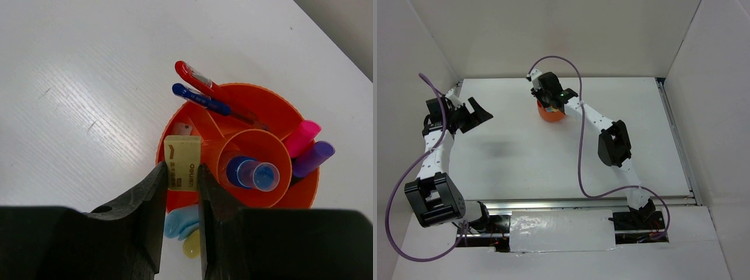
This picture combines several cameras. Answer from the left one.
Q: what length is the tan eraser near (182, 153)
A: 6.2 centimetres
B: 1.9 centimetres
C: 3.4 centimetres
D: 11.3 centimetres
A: C
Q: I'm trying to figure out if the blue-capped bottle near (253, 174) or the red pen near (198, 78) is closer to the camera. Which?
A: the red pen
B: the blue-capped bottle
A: B
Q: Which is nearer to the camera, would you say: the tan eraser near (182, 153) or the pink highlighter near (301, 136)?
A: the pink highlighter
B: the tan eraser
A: B
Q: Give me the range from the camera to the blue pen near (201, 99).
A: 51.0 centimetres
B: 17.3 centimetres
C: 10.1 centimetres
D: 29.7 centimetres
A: B
